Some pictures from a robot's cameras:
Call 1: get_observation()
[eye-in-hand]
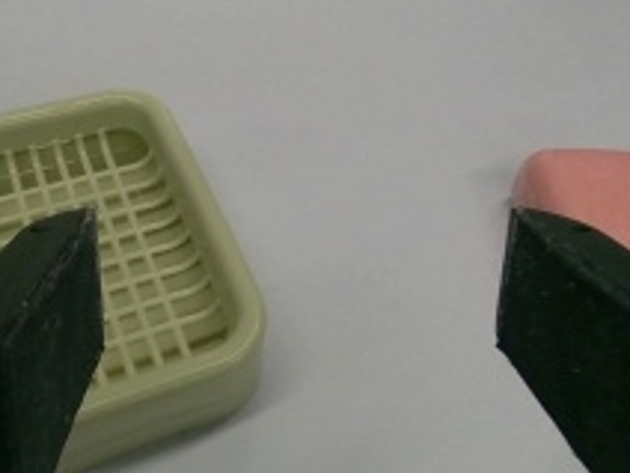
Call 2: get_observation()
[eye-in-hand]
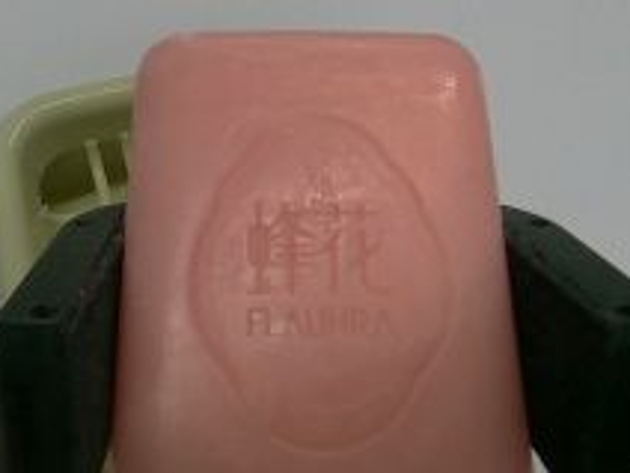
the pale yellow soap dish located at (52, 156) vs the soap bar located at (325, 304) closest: the soap bar
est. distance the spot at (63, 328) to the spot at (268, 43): 4.8 centimeters
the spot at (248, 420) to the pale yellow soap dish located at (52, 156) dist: 10.4 centimeters
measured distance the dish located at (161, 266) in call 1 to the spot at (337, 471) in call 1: 8.6 centimeters
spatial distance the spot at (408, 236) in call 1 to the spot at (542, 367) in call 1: 16.5 centimeters
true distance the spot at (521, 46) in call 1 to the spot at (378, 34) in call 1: 7.6 centimeters
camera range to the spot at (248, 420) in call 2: 7.5 centimeters
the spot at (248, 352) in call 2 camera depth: 7.7 centimeters
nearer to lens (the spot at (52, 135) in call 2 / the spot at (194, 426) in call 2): the spot at (194, 426) in call 2
